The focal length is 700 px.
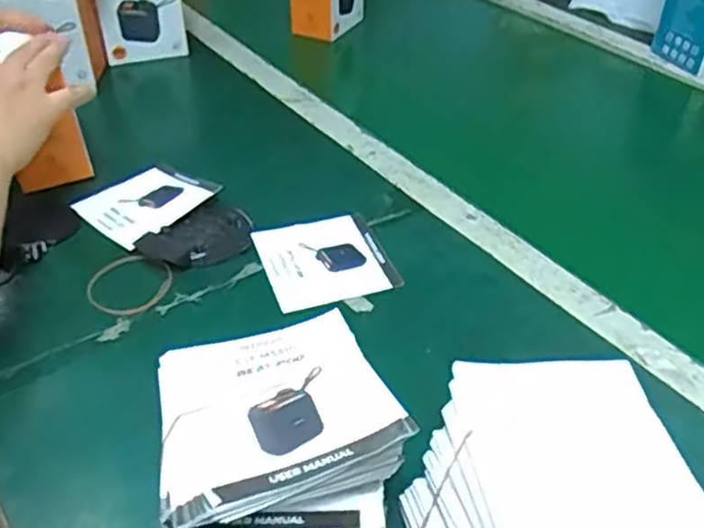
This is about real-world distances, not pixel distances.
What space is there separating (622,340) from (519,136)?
67.4 cm

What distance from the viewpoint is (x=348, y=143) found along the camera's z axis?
28.39 inches

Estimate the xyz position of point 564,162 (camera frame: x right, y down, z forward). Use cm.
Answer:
(33.5, -16.0, 110.7)

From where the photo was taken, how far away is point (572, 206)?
1.105 metres

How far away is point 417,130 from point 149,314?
2.384ft

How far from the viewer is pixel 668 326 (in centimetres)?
101.4

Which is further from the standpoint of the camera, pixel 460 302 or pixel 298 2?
pixel 298 2

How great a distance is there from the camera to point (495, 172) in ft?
3.790

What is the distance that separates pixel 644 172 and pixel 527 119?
0.205 meters

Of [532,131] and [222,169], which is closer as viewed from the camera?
[222,169]

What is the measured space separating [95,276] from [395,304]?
0.238m

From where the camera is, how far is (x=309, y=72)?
95.5 cm

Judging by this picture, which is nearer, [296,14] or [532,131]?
[296,14]

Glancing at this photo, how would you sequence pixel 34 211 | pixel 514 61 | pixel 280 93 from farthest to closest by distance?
pixel 514 61 → pixel 280 93 → pixel 34 211

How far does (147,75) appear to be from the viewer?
811 millimetres

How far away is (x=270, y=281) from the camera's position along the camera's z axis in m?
0.567

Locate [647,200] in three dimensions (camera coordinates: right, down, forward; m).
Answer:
(0.430, -0.093, 1.019)

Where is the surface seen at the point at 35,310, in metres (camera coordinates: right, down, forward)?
(-0.237, 0.035, 0.532)

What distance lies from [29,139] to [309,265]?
234 millimetres

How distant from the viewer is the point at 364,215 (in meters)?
0.627

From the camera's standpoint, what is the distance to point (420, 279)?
1.839 feet

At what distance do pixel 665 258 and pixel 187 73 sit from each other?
0.704 m

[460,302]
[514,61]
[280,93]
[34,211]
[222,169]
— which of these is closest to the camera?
[460,302]
